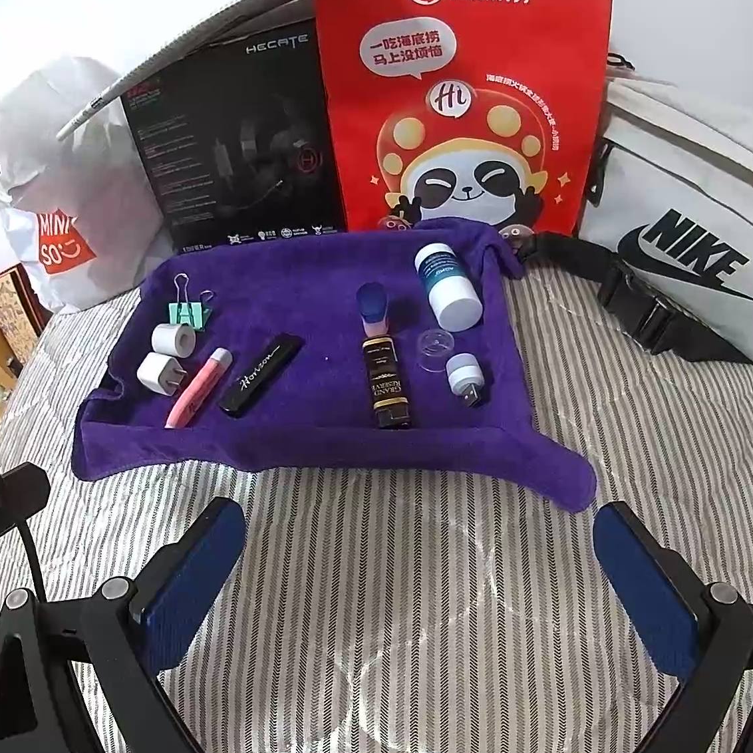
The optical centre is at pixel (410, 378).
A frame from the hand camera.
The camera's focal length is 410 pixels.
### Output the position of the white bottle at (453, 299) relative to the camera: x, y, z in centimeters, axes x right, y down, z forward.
[2.5, -6.1, 29.3]

